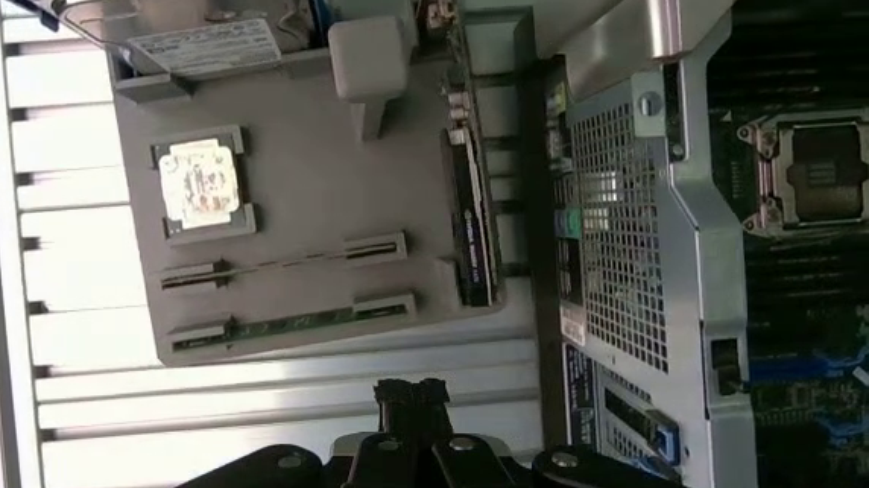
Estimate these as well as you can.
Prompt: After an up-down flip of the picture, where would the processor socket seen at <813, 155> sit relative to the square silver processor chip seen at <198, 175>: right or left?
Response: right

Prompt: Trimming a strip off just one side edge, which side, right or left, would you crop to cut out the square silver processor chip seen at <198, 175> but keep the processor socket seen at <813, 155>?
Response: left

